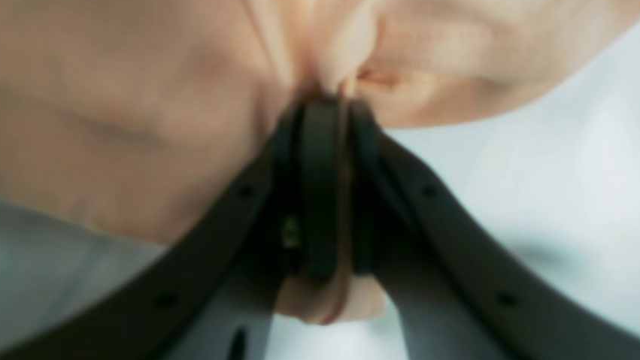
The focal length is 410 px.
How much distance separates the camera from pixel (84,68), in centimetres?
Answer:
12.6 cm
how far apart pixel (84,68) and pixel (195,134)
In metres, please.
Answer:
0.038 m
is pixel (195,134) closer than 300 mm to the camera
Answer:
Yep
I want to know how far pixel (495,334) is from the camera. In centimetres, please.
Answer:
5.3 cm
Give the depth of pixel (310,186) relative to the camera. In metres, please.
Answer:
0.093 m
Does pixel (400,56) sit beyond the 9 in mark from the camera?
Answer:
Nope
